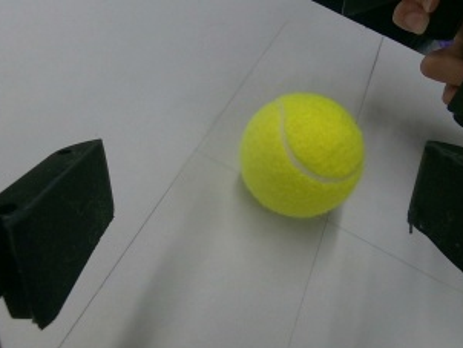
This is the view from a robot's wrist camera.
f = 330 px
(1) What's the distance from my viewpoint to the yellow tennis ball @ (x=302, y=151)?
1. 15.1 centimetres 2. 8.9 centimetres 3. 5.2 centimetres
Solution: 1. 15.1 centimetres
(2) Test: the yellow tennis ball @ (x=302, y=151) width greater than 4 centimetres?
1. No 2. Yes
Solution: 2. Yes
